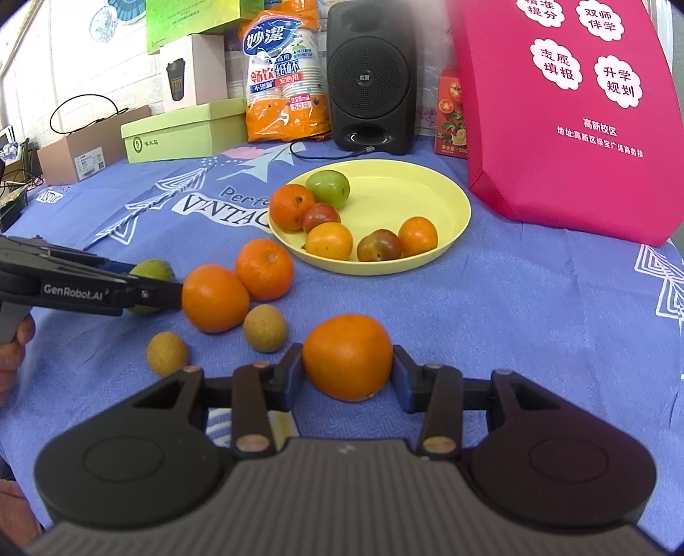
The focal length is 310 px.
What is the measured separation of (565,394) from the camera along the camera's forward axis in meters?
0.134

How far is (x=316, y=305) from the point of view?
209mm

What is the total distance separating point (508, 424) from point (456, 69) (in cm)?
45.2

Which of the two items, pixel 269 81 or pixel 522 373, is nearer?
pixel 522 373

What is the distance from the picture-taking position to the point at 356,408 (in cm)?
14.4

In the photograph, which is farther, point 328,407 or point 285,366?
point 328,407

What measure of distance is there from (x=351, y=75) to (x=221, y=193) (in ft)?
0.776

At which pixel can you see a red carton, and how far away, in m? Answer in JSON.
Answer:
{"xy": [450, 110], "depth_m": 0.366}

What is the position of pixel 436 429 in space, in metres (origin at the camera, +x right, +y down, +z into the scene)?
(0.020, 0.033, 0.060)

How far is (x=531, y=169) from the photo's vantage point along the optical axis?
0.252m

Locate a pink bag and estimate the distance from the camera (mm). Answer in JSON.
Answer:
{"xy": [577, 107], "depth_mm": 239}

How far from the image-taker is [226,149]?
0.496 m

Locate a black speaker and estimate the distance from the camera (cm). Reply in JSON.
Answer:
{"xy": [371, 77], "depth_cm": 36.5}

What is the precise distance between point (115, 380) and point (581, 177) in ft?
1.401

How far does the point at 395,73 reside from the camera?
0.351 metres

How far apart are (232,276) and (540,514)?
190mm

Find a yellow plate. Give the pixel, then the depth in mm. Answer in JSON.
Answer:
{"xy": [409, 188], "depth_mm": 331}

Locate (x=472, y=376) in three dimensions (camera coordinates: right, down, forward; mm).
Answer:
(69, 55, 155)

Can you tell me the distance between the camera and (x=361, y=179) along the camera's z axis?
0.351 meters

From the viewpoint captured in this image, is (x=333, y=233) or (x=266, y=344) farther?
(x=333, y=233)

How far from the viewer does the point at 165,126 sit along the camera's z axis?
0.472 meters
